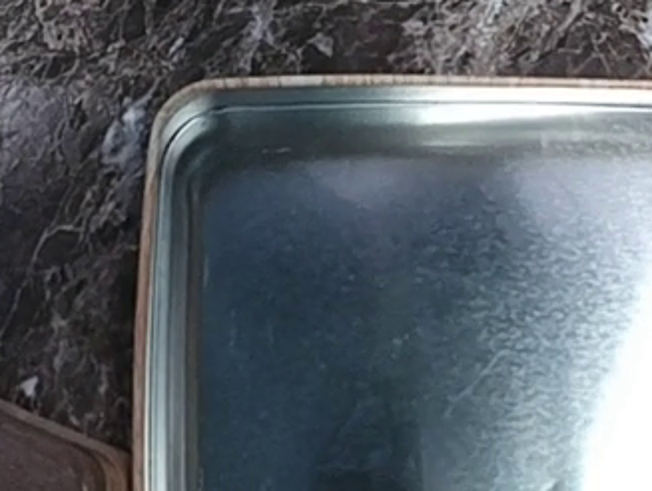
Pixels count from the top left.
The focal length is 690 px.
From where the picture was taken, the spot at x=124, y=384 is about 0.12 m away.
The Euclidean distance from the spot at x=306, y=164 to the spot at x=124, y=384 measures 0.05 m.
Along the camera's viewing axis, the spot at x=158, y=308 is 0.12 m out.
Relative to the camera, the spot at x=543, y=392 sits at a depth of 0.12 m.
